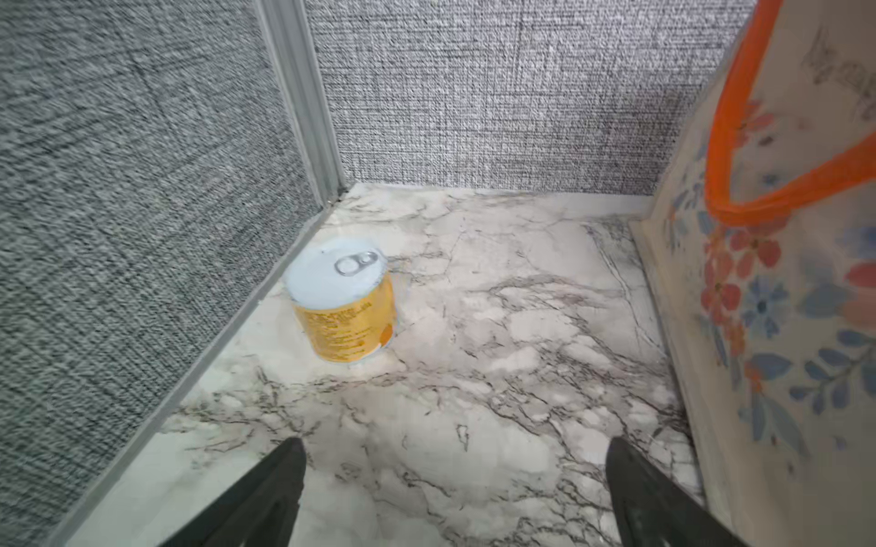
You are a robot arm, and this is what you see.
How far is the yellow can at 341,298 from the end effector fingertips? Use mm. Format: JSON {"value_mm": 139}
